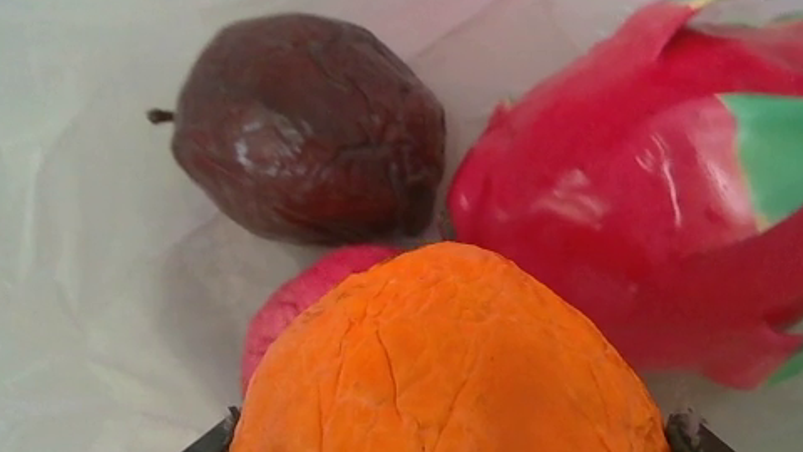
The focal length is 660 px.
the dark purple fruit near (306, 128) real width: 80 millimetres
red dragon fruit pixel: (678, 213)
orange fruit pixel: (452, 449)
